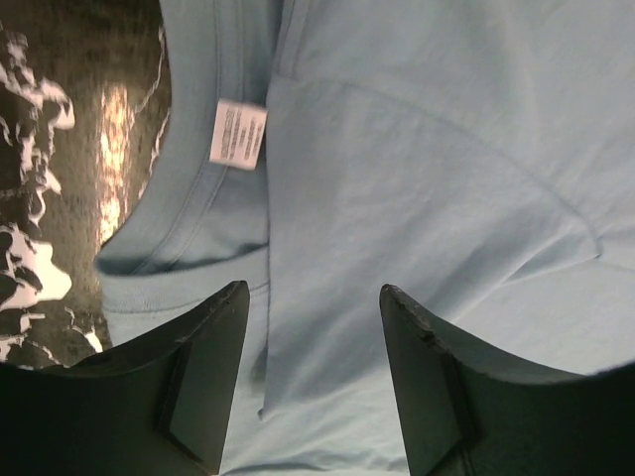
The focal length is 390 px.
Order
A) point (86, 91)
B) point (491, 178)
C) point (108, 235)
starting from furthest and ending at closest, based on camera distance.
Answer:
point (491, 178) > point (108, 235) > point (86, 91)

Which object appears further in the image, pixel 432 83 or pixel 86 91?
pixel 432 83

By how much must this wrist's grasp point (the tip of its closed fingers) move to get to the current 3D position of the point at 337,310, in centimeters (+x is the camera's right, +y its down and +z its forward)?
(1.3, 2.1, 7.8)

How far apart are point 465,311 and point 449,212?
0.218ft

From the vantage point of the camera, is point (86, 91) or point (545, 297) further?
point (545, 297)

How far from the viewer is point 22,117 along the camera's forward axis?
0.494ft

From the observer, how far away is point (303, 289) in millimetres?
215

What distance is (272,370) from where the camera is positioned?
0.233m

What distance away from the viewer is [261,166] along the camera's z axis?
0.181 meters

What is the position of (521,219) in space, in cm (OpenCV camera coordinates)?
(11.8, -1.3, 22.4)

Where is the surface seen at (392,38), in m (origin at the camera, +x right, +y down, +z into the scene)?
(0.032, -0.090, 0.169)

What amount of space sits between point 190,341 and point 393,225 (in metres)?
0.144

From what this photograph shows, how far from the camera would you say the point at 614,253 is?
259 mm

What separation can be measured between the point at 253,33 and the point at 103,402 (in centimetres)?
15.0

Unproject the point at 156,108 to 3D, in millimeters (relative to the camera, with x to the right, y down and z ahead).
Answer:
(-68, -56, 160)

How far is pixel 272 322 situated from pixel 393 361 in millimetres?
102

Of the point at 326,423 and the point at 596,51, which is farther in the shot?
the point at 326,423

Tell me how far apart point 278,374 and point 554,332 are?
0.675 feet

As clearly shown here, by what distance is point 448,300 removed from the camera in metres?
0.235

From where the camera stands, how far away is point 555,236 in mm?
235

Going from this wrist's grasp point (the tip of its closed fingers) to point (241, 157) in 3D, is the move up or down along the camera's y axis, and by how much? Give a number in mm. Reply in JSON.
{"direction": "up", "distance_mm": 58}

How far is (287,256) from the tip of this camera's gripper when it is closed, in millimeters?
58

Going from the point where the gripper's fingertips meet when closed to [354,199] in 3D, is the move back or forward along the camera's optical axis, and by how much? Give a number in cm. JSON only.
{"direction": "forward", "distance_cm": 4.9}

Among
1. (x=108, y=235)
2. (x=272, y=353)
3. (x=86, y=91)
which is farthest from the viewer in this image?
(x=272, y=353)

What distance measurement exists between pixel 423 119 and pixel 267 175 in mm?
79

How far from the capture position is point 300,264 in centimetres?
20.8

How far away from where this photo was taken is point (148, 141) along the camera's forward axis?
165mm
